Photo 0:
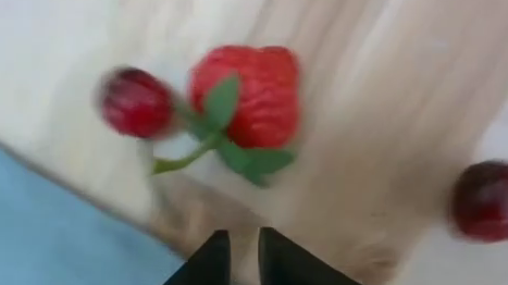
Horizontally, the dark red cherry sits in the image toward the left.
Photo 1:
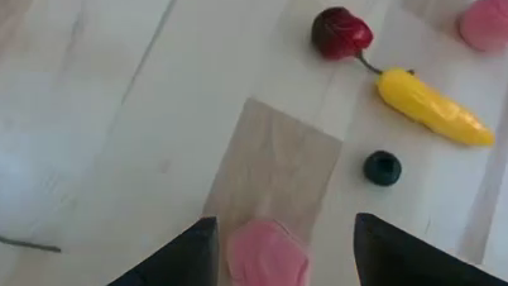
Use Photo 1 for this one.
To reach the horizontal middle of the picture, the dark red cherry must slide left.
